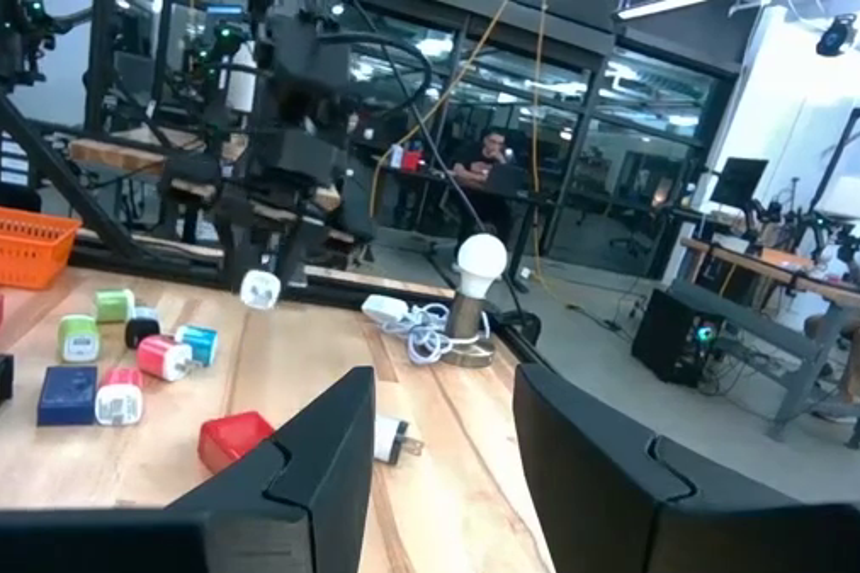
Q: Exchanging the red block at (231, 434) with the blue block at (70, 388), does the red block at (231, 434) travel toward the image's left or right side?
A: left
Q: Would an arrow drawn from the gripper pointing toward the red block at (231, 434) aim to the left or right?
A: left
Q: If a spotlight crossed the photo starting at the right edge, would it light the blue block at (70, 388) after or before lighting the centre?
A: after
